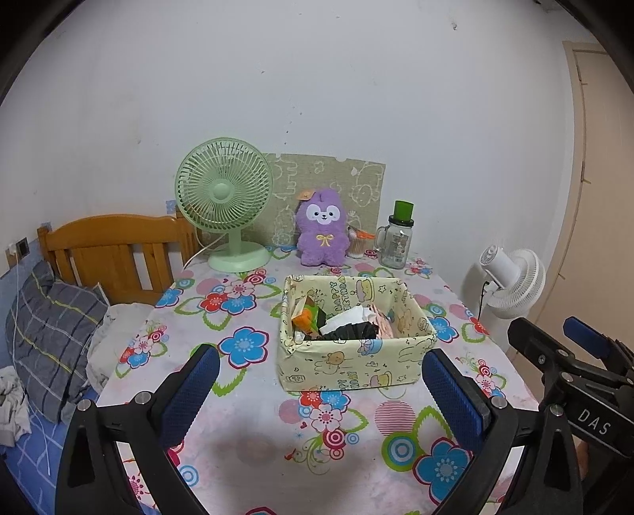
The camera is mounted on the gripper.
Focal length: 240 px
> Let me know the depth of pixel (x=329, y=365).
about 10.7 inches
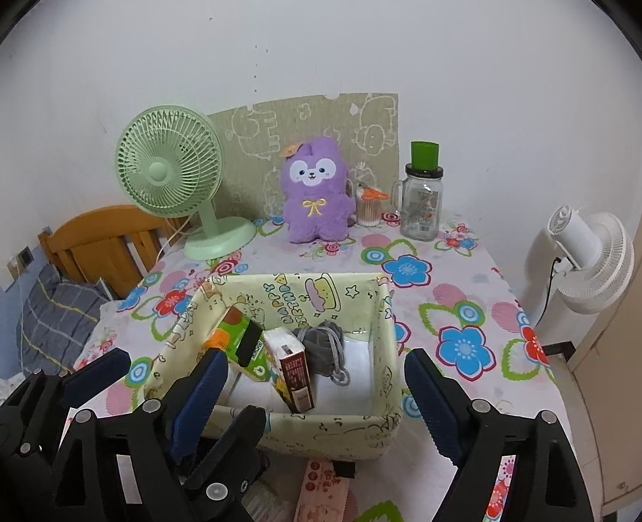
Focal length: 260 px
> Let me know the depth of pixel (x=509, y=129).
about 17.8 inches
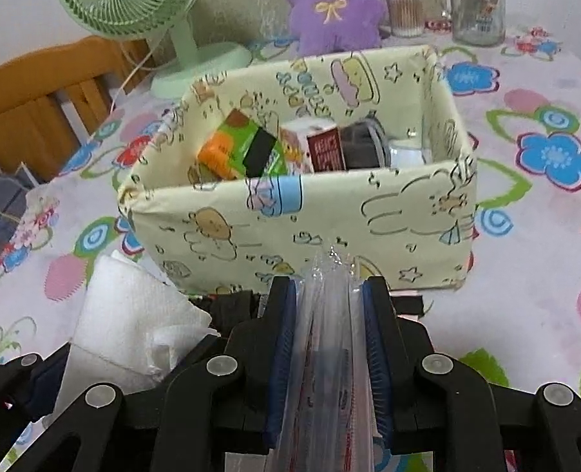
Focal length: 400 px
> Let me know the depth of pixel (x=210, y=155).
about 11.1 inches
